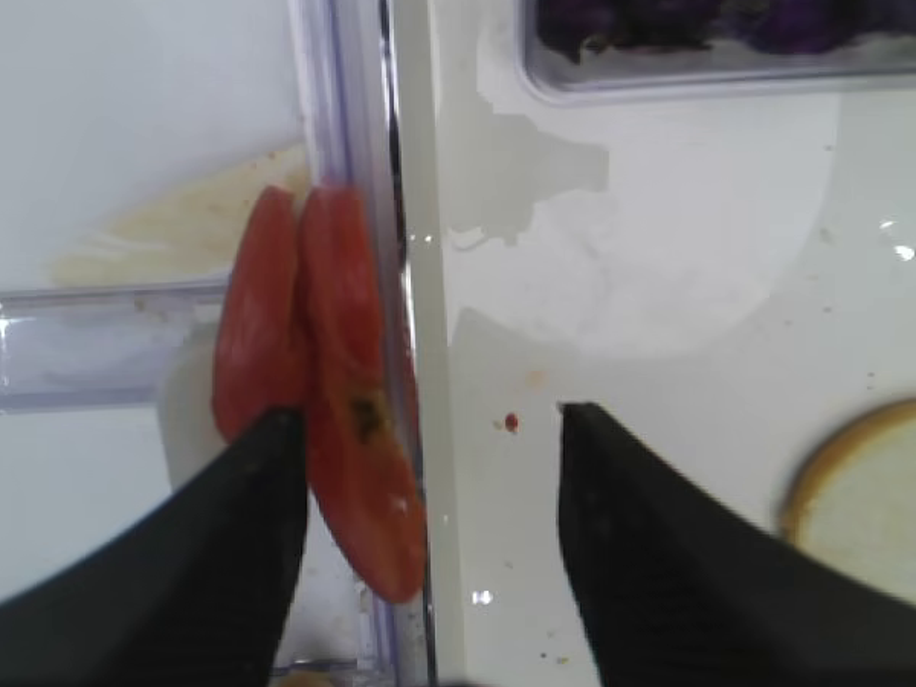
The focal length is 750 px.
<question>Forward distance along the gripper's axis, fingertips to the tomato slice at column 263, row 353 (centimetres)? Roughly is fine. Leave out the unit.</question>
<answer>3</answer>
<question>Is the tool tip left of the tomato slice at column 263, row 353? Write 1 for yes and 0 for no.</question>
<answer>0</answer>
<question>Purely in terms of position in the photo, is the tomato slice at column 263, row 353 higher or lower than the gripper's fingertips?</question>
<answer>higher</answer>
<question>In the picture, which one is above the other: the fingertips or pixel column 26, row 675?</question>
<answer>the fingertips</answer>
